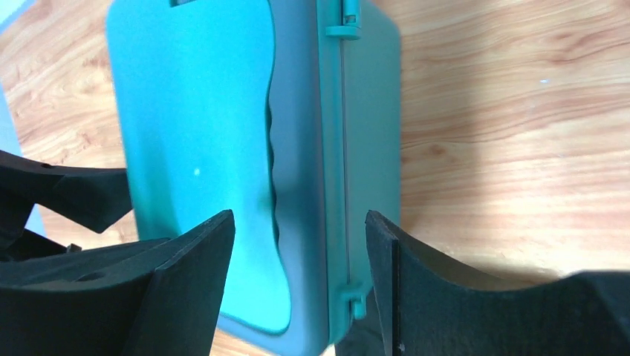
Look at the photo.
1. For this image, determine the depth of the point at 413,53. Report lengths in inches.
10 inches
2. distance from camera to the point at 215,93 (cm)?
16 centimetres
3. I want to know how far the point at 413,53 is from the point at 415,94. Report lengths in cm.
3 centimetres
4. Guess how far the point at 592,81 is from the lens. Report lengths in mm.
204 millimetres
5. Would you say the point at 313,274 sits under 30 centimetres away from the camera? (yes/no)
yes
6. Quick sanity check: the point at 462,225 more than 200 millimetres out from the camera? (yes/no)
yes
